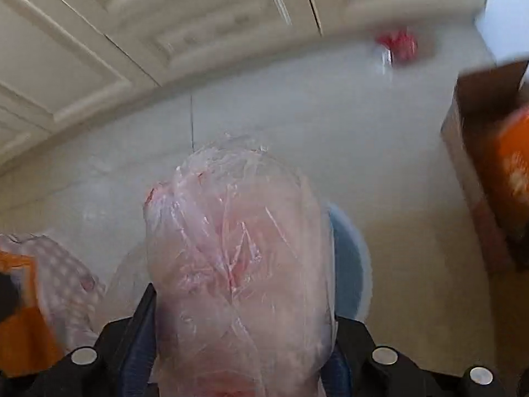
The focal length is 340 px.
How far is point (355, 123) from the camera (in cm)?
69.1
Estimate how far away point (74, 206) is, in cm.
95.5
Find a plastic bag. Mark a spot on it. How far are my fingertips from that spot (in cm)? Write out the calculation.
Where the fingertips would meet: at (238, 301), depth ≈ 12.9 cm
Plastic bag: at (240, 248), depth ≈ 9.3 cm
Ahead = object depth − fingertip depth = 9.3 − 12.9 = -3.6 cm
Right of the fingertips ≈ 0.0 cm
Down from the fingertips ≈ -2.5 cm
Total distance = √(ahead² + right² + down²) = √((-3.6)² + 0.0² + (-2.5)²) = 4.4 cm
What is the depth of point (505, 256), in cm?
38.3
